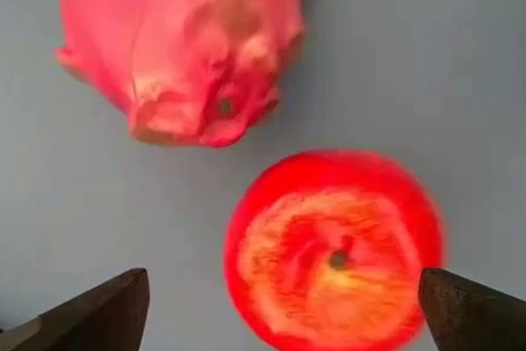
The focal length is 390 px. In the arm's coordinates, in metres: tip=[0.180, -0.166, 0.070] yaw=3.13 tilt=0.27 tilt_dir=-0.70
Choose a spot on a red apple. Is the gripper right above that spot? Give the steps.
Red apple: pixel (331, 254)
Going straight down, the gripper lands at: (287, 268)
Offset right in the image ≈ 0.014 m
Offset up in the image ≈ 0.005 m
Image right, in the arm's axes = (cos(yaw), sin(yaw)) = (cos(3.13), sin(3.13)) = (-1.000, 0.012)
Image up, in the arm's axes = (-sin(yaw), cos(yaw)) = (-0.012, -1.000)
Move = offset right * image right + offset up * image up = 0.014 * (-1.000, 0.012) + 0.005 * (-0.012, -1.000) = (-0.014, -0.005) m
New position = tip + move = (0.180, -0.166) + (-0.014, -0.005) = (0.166, -0.171) m
Length of the move = sqrt((-0.014)^2 + (-0.005)^2) = 0.015 m
Lined up (within 0.02 m)? 0.015 < 0.02, so yes
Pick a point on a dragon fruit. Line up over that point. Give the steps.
Dragon fruit: pixel (181, 60)
Going straight down, the gripper lands at: (287, 268)
Offset right in the image ≈ -0.030 m
Offset up in the image ≈ 0.064 m
Image right, in the arm's axes = (cos(yaw), sin(yaw)) = (cos(3.13), sin(3.13)) = (-1.000, 0.012)
Image up, in the arm's axes = (-sin(yaw), cos(yaw)) = (-0.012, -1.000)
Move = offset right * image right + offset up * image up = -0.030 * (-1.000, 0.012) + 0.064 * (-0.012, -1.000) = (0.029, -0.064) m
New position = tip + move = (0.180, -0.166) + (0.029, -0.064) = (0.209, -0.230) m
Length of the move = sqrt(0.029^2 + (-0.064)^2) = 0.070 m
Lined up to begin with (within 0.02 m)? 0.070 >= 0.02, so no
